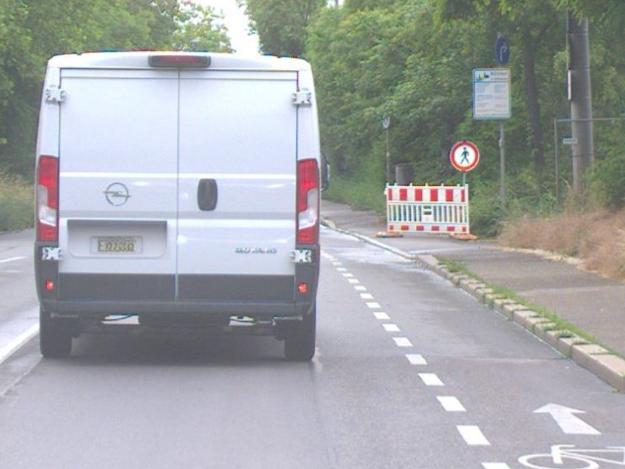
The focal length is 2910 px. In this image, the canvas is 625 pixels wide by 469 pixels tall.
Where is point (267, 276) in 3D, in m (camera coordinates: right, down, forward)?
(-0.31, 0.29, 19.91)

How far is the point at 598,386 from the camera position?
1888 centimetres

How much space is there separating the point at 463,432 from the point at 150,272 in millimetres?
4702

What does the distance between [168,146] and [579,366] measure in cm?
334

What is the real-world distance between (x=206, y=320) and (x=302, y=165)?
49.7 inches

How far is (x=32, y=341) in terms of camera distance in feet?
73.4

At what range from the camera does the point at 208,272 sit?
19936 mm

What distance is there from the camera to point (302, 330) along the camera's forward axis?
68.4ft

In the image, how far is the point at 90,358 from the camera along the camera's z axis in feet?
67.5

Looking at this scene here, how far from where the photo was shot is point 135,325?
68.1 feet

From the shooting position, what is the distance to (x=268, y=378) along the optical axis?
19.4m

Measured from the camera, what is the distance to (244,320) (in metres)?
20.2

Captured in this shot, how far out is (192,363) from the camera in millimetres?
20368

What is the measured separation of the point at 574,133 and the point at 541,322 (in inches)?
1340

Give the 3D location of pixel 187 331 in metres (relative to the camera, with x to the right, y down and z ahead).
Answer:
(-0.90, 0.69, 20.84)

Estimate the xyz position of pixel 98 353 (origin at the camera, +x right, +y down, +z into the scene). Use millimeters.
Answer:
(-1563, 864, 21183)

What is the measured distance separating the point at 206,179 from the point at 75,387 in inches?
90.9
